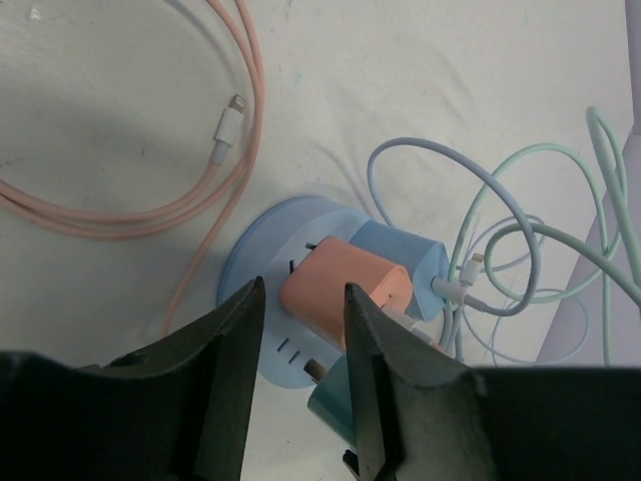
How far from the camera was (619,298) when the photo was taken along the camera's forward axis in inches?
28.05

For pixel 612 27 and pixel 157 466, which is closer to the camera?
pixel 157 466

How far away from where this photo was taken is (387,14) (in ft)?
0.705

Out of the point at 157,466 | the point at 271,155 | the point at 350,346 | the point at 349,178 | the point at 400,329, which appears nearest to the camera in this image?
the point at 157,466

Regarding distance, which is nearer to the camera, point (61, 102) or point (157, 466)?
point (157, 466)

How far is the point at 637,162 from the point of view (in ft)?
2.444

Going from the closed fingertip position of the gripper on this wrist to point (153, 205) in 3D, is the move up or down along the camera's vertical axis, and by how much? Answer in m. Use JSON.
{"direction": "up", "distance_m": 0.033}

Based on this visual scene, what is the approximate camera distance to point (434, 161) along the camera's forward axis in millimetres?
288

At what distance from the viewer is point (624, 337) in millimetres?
694

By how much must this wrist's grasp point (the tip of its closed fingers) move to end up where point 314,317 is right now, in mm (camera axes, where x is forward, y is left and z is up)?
(14, -4, -13)

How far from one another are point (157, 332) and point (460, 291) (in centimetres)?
14.2

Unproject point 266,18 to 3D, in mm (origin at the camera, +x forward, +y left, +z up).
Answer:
(168, 22, 97)

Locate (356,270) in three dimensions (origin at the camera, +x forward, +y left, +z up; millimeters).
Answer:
(165, -16, -11)

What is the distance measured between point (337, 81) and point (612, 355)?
30.38 inches

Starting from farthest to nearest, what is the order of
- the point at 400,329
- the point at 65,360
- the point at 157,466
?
the point at 65,360 → the point at 400,329 → the point at 157,466

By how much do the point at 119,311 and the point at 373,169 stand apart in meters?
0.160

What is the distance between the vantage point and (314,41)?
188 millimetres

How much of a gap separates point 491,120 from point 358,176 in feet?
0.550

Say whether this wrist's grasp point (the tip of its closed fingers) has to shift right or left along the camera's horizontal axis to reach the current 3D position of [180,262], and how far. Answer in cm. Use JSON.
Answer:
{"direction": "left", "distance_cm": 5.5}

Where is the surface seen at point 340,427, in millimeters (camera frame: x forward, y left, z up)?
(138, -7, -65)

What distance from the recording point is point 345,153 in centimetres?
22.3

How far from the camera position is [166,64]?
146mm

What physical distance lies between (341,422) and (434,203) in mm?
209

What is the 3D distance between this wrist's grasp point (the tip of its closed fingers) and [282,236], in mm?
36

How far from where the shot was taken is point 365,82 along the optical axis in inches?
8.57

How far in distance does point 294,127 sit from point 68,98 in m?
0.097

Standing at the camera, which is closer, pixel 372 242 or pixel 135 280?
pixel 135 280
